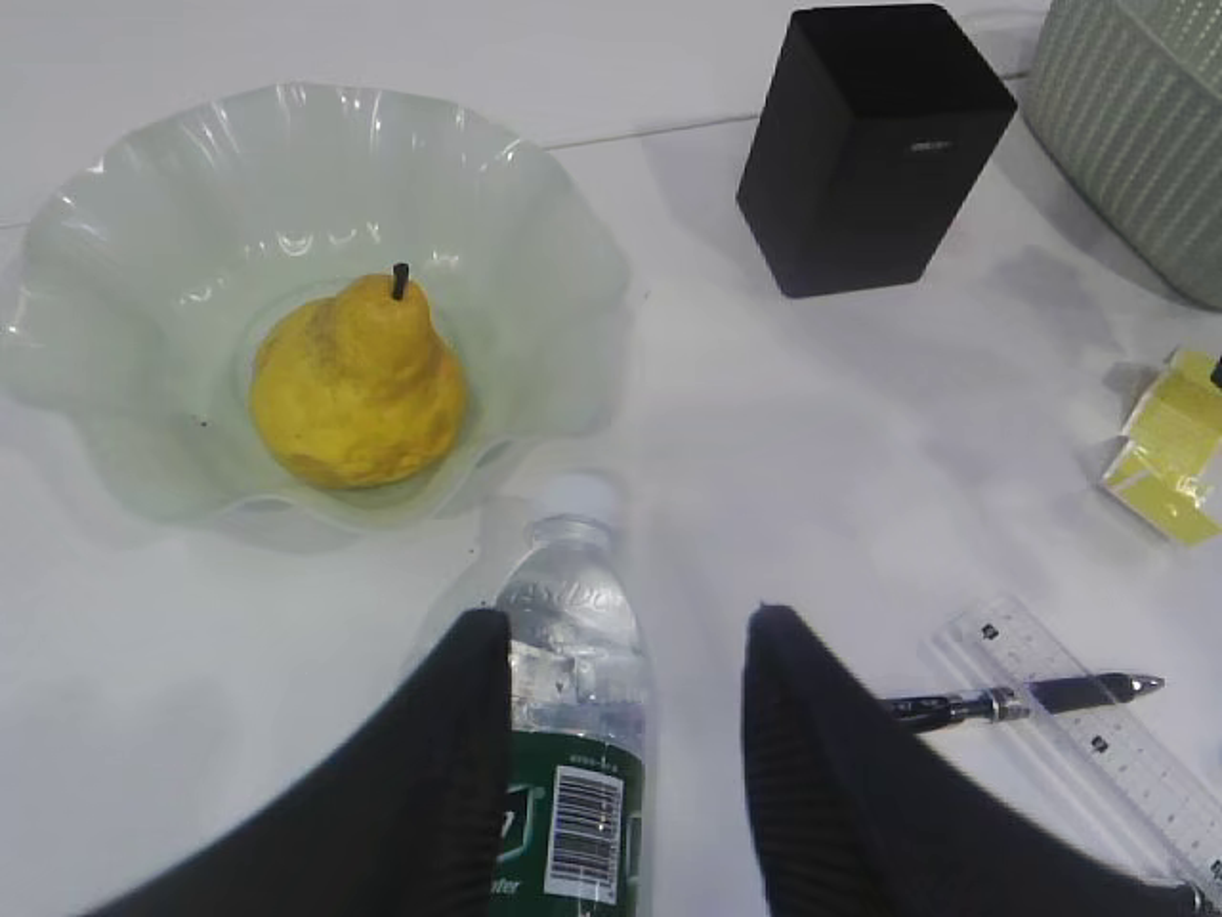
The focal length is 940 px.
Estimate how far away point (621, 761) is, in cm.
26.5
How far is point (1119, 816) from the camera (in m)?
0.321
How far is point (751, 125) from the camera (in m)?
0.511
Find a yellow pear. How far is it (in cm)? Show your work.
Pixel: (358, 390)
Opposite edges: (261, 437), (446, 345)
Apparent size = √((446 - 261)² + (437 - 345)²) = 207 px
True size ≈ 7.0 cm
Distance from the camera = focal length × true size / apparent size = 940 × 7.0 / 207 = 31.8 cm
